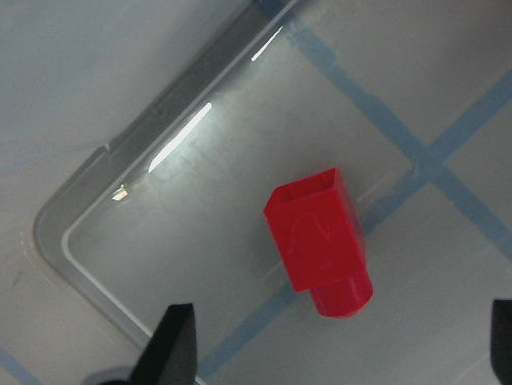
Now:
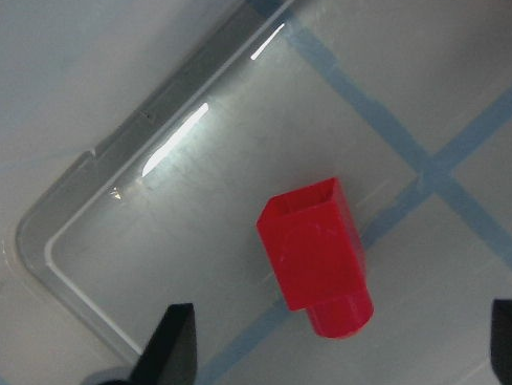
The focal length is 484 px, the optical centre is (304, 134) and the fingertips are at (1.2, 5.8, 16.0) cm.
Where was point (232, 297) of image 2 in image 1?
[240, 282]
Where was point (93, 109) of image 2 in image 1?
[109, 106]
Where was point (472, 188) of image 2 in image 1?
[465, 177]
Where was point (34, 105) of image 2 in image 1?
[60, 102]
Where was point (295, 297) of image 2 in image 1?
[300, 279]
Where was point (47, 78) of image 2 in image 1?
[73, 77]
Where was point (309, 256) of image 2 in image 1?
[313, 239]
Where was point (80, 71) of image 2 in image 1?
[98, 71]
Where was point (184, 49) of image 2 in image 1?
[194, 49]
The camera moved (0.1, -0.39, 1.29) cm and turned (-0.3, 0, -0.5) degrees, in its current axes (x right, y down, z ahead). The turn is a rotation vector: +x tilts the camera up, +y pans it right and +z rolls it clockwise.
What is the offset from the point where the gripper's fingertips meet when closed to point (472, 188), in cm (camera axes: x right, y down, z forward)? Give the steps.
Match in image 1: (465, 177)
Lens distortion: small
Without the rotation = (465, 177) rotated by (0.3, 0, 0.5) degrees = (465, 176)
Parallax in y = 176 - 188 = -12 px
Pixels from centre = 176 - 134 = 42 px
Depth = (focal length · move down - pixels from centre · move ahead) / parallax = (484 · (-0.39) - 42 · 1.29) / (-12) = (-188.76 - 54.18) / (-12) = -242.94 / (-12) = 20.2 cm
Right of the camera = (x - centre x) · depth / focal length = (472 - 304) · 20.2 / 484 = 7.0 cm
Down from the camera = (y - centre y) · depth / focal length = (188 - 134) · 20.2 / 484 = 2.3 cm
From the fingertips = (right, down, depth) - fingertips = (7.0, 2.3, 20.2) - (1.2, 5.8, 16.0) = (5.8, -3.5, 4.2) cm
If I closed now, would that point be between the fingertips? no
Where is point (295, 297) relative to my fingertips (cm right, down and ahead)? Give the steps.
Match in image 1: (300, 279)
Lens distortion: small
Without the rotation = (300, 279) rotated by (0.3, 0, 0.5) degrees = (299, 276)
Parallax in y = 276 - 297 = -21 px
Pixels from centre = 276 - 134 = 142 px
Depth = (focal length · move down - pixels from centre · move ahead) / parallax = (484 · (-0.39) - 142 · 1.29) / (-21) = (-188.76 - 183.18) / (-21) = -371.94 / (-21) = 17.7 cm
Right of the camera = (x - centre x) · depth / focal length = (295 - 304) · 17.7 / 484 = -0.3 cm
Down from the camera = (y - centre y) · depth / focal length = (297 - 134) · 17.7 / 484 = 6.0 cm
From the fingertips = (right, down, depth) - fingertips = (-0.3, 6.0, 17.7) - (1.2, 5.8, 16.0) = (-1.5, 0.2, 1.7) cm
If I closed now, would that point be between the fingertips? no
